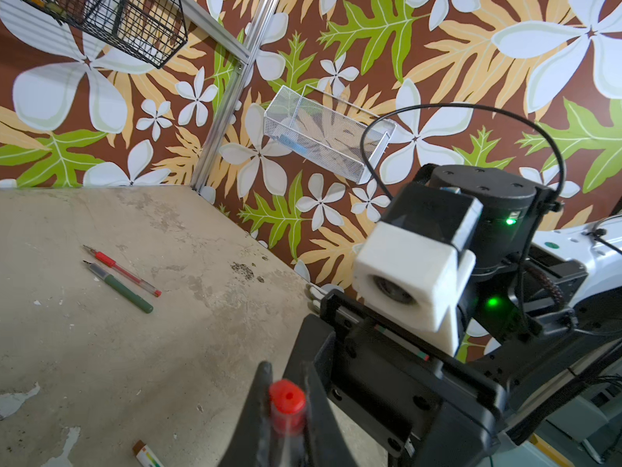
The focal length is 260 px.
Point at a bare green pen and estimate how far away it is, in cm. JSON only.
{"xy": [96, 268], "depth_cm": 38.1}
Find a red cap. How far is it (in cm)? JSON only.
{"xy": [287, 396], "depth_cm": 7.1}
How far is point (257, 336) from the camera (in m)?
0.446
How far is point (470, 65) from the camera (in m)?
0.548
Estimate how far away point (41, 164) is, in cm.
48.0
